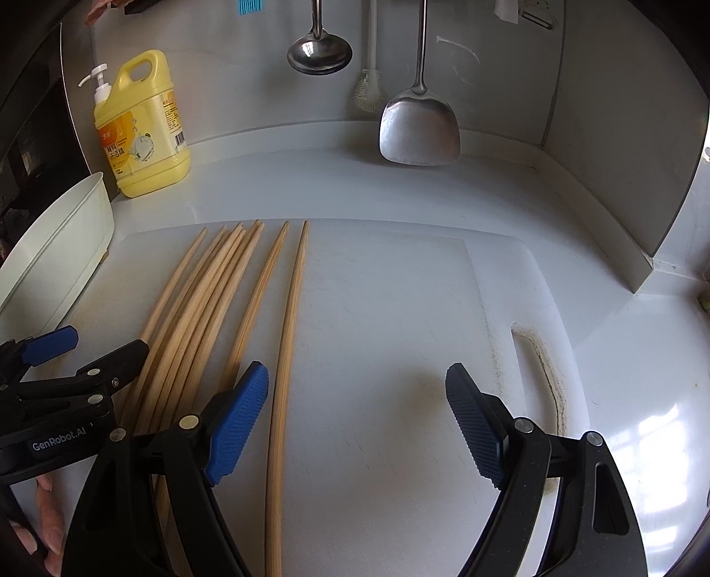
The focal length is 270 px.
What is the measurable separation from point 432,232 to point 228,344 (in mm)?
157

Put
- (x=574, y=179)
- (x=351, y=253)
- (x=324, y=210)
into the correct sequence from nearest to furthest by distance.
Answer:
(x=351, y=253) → (x=324, y=210) → (x=574, y=179)

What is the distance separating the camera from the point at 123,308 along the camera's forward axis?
15.1cm

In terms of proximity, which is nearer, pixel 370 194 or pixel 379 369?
pixel 379 369

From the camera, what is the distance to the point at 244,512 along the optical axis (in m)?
0.082

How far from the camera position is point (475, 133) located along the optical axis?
12.29 inches

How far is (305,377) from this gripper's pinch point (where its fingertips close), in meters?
0.026

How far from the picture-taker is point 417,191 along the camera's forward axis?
25.3 cm

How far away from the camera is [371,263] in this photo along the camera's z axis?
17.0 cm

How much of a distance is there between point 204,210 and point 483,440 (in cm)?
30.1

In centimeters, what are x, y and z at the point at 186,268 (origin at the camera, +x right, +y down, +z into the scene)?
(-12.5, -2.5, 17.1)

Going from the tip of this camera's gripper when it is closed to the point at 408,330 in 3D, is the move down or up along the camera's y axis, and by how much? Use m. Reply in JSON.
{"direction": "up", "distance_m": 0.022}

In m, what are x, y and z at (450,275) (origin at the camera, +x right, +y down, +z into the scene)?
(0.059, -0.017, 0.165)

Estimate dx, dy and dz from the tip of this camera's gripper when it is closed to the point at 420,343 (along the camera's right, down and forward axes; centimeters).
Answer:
(3.1, -1.6, 0.6)

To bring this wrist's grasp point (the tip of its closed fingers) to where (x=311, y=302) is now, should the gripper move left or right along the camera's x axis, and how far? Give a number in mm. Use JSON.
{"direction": "left", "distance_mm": 26}

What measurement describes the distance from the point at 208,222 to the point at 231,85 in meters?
0.237

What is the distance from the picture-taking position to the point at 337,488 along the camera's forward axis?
0.092 m

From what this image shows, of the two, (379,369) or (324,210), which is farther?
(324,210)

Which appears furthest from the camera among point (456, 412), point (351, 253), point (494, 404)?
point (351, 253)

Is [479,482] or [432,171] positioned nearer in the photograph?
[479,482]

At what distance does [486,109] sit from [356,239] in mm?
318

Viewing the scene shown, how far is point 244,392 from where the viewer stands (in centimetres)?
9.0

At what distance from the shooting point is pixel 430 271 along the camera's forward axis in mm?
166

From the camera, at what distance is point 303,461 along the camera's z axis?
0.099m

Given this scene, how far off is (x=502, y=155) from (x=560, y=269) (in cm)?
24.8

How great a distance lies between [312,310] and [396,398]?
0.065m

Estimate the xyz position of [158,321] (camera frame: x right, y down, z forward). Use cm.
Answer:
(-12.7, 1.2, 14.1)
